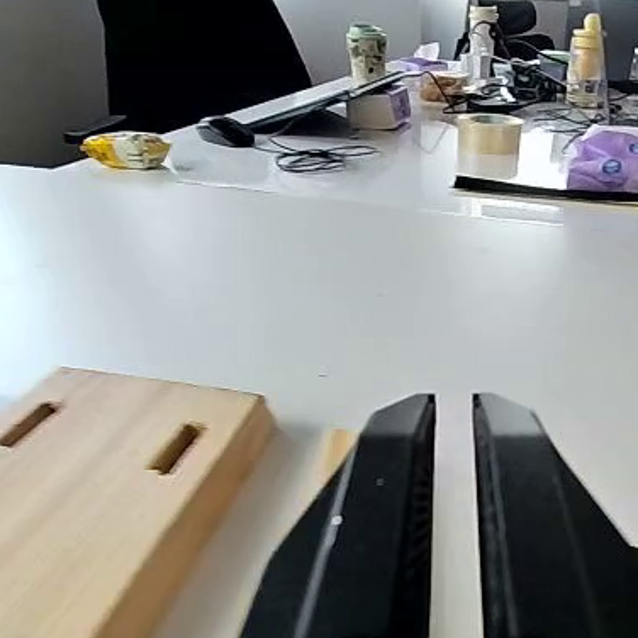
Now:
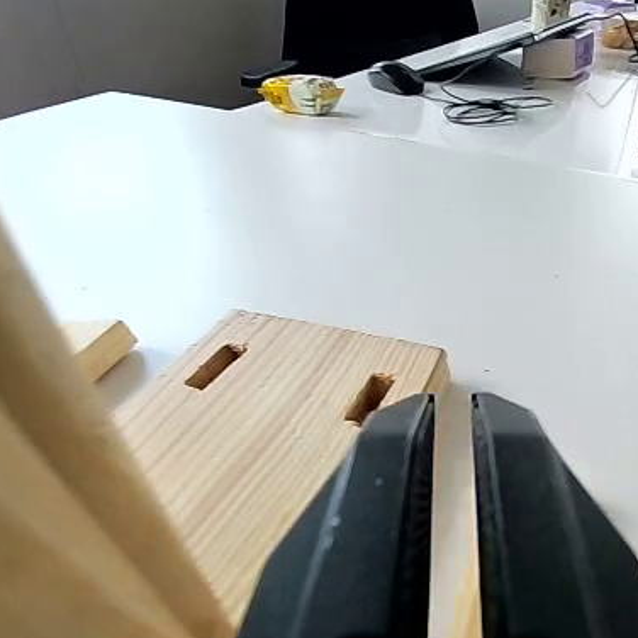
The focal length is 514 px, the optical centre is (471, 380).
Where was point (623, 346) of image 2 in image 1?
[432, 341]
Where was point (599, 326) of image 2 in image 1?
[414, 328]
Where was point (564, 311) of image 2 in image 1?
[385, 319]
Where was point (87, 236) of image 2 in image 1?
out of view
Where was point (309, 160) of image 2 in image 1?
[140, 212]
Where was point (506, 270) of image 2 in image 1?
[335, 292]
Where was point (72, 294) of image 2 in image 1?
out of view
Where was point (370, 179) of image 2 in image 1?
[204, 225]
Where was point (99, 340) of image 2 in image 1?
out of view
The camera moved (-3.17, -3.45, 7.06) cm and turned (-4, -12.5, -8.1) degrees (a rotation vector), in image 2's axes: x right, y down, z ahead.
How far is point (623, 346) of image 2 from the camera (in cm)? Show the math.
Same point in image 1: (432, 341)
Lens distortion: small
Without the rotation = (432, 341) rotated by (4, 12.5, 8.1) degrees = (553, 307)
Disparity in x = 553 - 623 = -70 px
Pixels from centre = 553 - 471 = 82 px
Depth = (focal length * move right - pixels from centre * move ahead) / disparity = (514 * (-3.17) - 82 * 7.06) / (-70) = (-1629.38 - 578.92) / (-70) = -2208.3 / (-70) = 31.5 cm
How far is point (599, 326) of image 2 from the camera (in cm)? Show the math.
Same point in image 1: (414, 328)
Lens distortion: small
Without the rotation = (414, 328) rotated by (4, 12.5, 8.1) degrees = (537, 292)
Disparity in x = 537 - 599 = -62 px
Pixels from centre = 537 - 471 = 66 px
Depth = (focal length * move right - pixels from centre * move ahead) / disparity = (514 * (-3.17) - 66 * 7.06) / (-62) = (-1629.38 - 465.96) / (-62) = -2095.34 / (-62) = 33.8 cm
